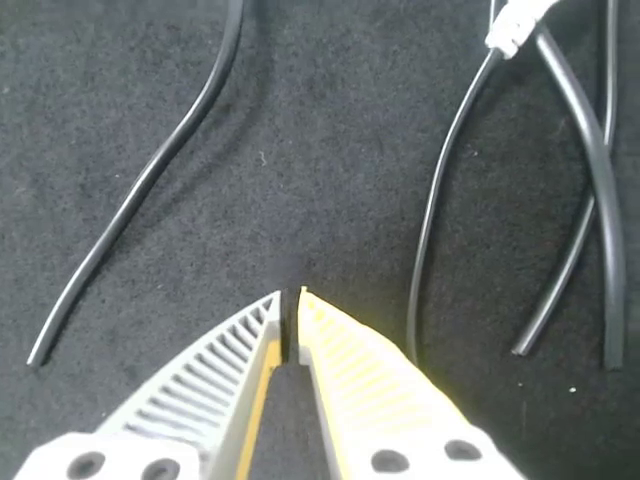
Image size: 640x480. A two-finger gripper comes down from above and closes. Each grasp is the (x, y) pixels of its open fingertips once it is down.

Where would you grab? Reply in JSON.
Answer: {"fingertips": [[131, 129], [206, 190]]}

